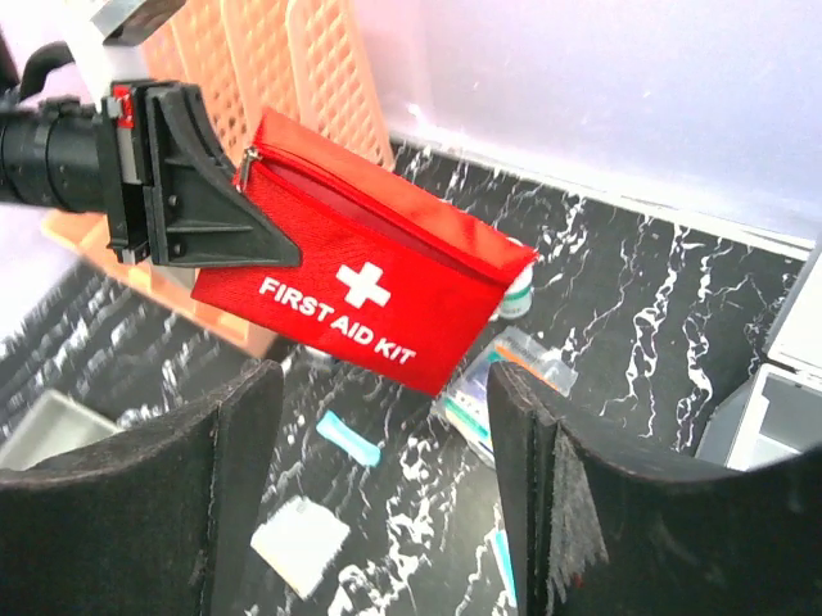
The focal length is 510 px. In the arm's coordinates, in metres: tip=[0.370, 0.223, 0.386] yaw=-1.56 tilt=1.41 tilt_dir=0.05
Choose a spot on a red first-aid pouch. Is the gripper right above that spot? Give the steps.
Red first-aid pouch: pixel (401, 279)
Where the gripper would land: (479, 529)
Gap right in the image ≈ -0.022 m
Gap up in the image ≈ 0.123 m
Image right, in the arm's axes = (cos(yaw), sin(yaw)) = (cos(-1.56), sin(-1.56)) = (0.011, -1.000)
Image up, in the arm's axes = (-sin(yaw), cos(yaw)) = (1.000, 0.011)
Move = gap right × image right + gap up × image up = -0.022 × (0.011, -1.000) + 0.123 × (1.000, 0.011) = (0.123, 0.023) m
Goal = tip + move = (0.370, 0.223) + (0.123, 0.023) = (0.493, 0.246) m
Length of the move = √(0.123² + 0.023²) = 0.125 m
Lined up (within 0.02 m)? 0.125 ≥ 0.02, so no
